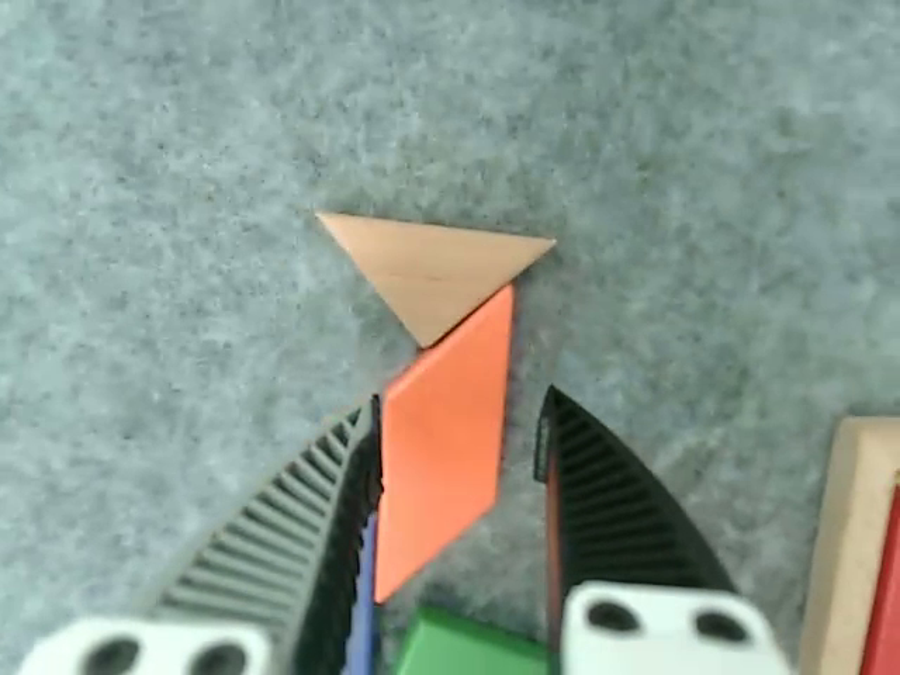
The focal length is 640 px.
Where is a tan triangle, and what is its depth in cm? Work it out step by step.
Position in the image: (432, 273)
Edge pixels: (422, 344), (436, 226)
Size in pixels = sqrt((436 - 422)**2 + (344 - 226)**2) = 119 px
Physical size ~ 2.4 cm
Depth = focal length * physical size / size in pixels = 640 * 2.4 / 119 = 12.9 cm
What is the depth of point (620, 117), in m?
0.13
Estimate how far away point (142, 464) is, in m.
0.13
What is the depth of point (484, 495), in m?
0.13
